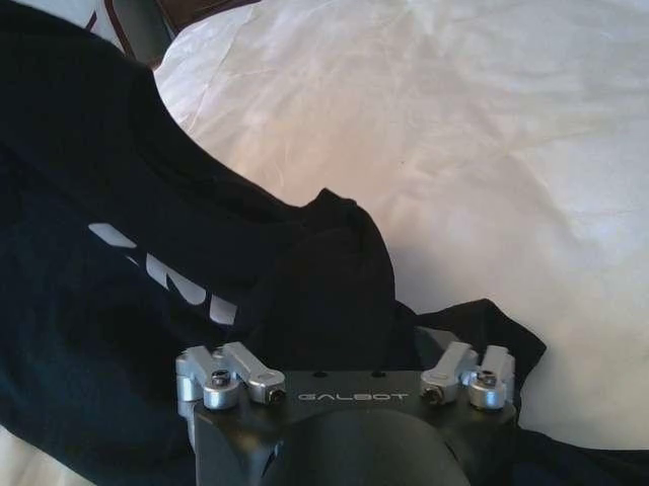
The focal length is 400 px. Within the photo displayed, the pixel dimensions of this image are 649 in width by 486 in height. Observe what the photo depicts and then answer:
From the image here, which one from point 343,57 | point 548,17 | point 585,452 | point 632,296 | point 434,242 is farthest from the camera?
point 343,57

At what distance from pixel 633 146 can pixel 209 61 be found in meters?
0.83

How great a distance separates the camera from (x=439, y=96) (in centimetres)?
43.7

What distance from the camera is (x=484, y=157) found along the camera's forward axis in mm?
348

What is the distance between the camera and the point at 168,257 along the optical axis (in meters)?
0.23

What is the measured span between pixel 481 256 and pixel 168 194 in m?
0.21

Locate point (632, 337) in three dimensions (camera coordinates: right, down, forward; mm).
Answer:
(168, 49, 211)

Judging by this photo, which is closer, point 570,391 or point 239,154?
point 570,391

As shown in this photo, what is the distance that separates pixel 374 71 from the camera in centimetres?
53.1

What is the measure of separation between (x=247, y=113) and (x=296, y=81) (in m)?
0.10

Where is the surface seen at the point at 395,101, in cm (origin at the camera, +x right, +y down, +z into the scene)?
(8.9, -16.8, 46.0)

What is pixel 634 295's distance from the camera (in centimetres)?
22.5

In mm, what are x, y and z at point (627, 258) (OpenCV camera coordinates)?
(187, 8, 238)

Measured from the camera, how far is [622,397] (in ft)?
0.65

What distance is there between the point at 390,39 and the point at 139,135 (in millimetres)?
478

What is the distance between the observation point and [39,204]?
9.36 inches

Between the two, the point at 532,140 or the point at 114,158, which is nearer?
the point at 114,158

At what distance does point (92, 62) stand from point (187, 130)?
0.41 metres

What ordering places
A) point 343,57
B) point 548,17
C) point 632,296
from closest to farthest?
point 632,296, point 548,17, point 343,57

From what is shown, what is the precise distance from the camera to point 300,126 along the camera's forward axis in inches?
19.59

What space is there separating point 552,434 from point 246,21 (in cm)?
113.9

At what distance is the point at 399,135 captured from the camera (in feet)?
1.36

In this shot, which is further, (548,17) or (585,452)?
(548,17)
